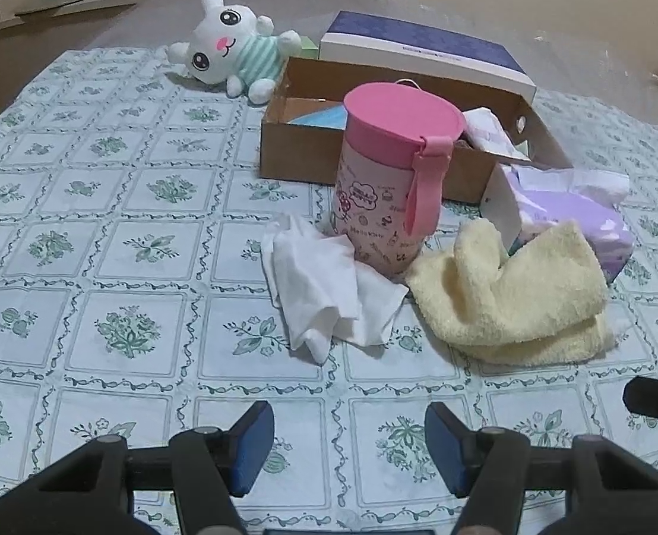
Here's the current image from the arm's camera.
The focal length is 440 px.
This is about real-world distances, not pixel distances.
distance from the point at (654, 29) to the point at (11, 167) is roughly 2.088 meters
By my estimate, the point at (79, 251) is 0.345 meters from the camera.
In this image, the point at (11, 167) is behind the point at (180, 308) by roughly 0.103 meters.
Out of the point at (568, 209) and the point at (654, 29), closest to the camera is the point at (568, 209).
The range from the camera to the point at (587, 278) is 0.295 meters.
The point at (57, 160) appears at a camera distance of 0.436 meters.
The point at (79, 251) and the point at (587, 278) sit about 0.419 meters from each other.
